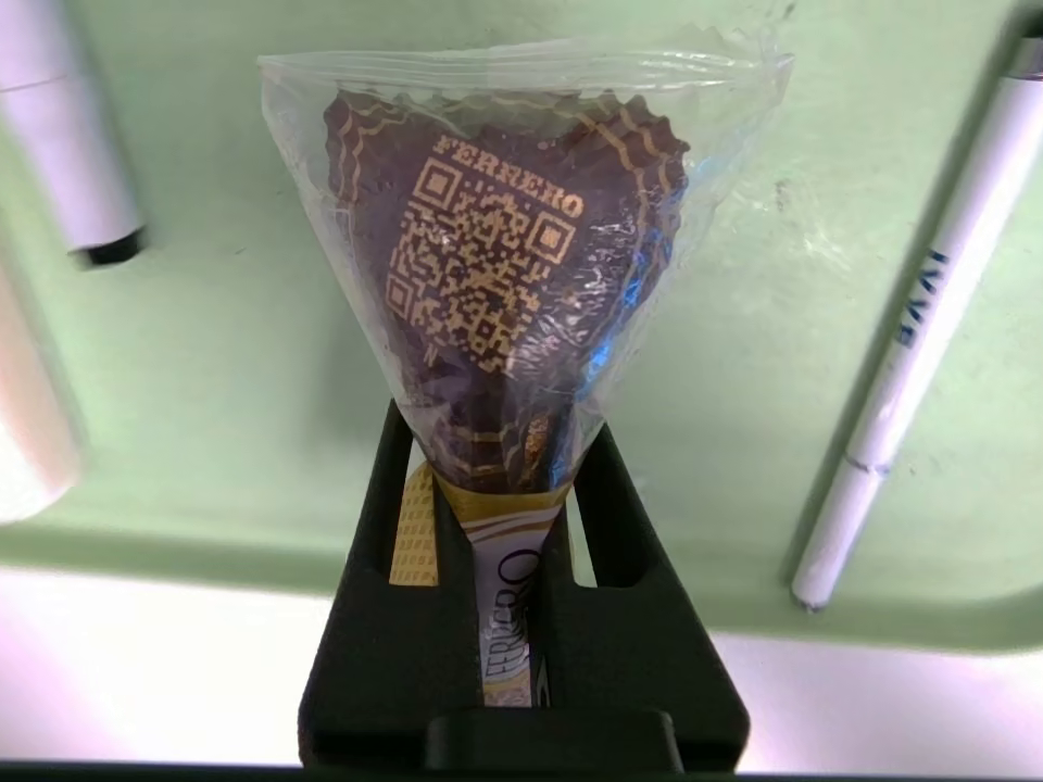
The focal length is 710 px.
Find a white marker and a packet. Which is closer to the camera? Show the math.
White marker: at (1035, 85), depth ≈ 12.3 cm
Packet: at (514, 169), depth ≈ 7.4 cm
Comparison: 7.4 < 12.3
Closer to the camera: packet
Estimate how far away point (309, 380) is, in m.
0.18
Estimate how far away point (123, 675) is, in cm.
25.5
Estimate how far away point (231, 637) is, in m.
0.24
